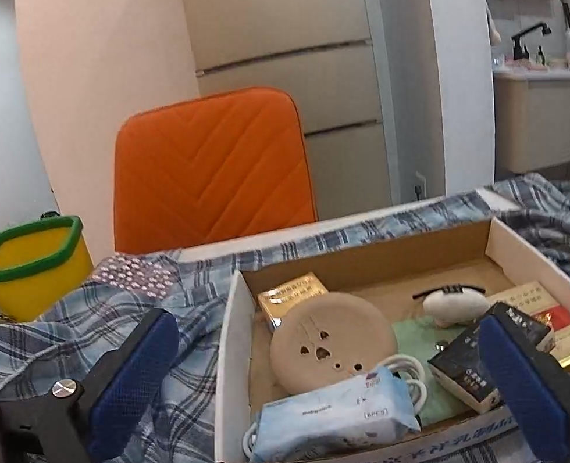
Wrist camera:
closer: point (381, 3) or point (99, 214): Point (381, 3).
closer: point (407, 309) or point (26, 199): Point (407, 309).
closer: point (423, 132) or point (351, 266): Point (351, 266).
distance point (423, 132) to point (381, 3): 0.63 m.
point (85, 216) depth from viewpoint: 1.59 m.
